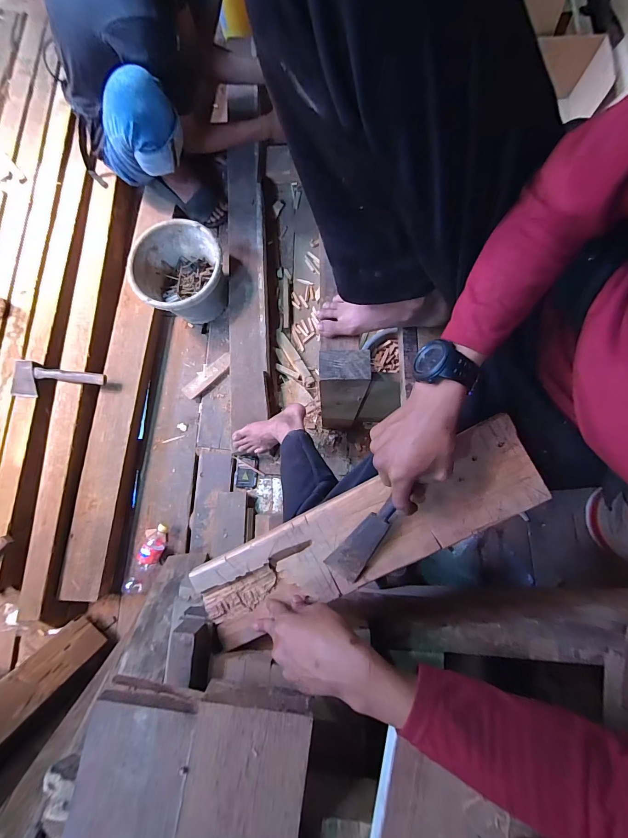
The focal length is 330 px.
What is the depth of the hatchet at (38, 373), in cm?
98.4
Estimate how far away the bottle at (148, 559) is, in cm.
98.8
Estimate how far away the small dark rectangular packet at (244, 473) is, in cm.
106.5
